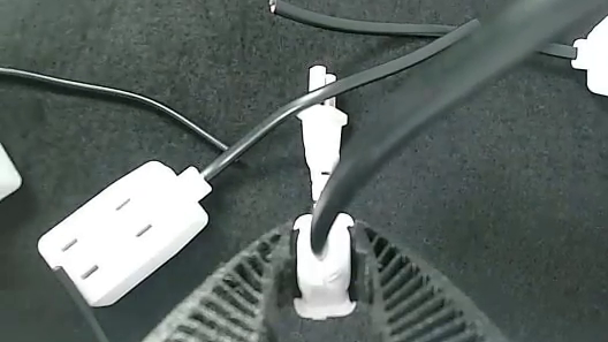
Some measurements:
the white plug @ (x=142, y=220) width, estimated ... 3.2 centimeters
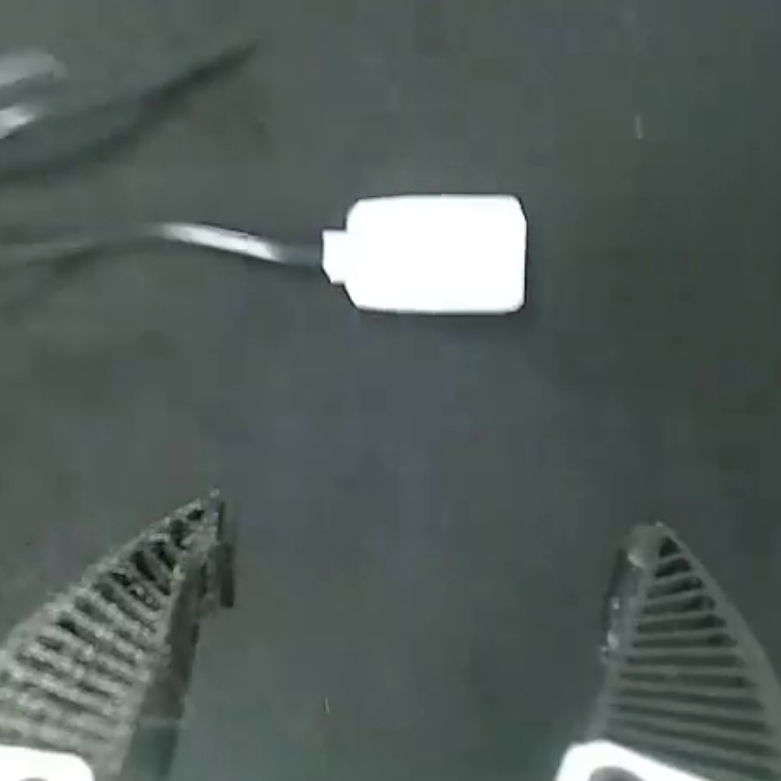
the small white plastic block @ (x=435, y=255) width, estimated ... 3.4 centimeters
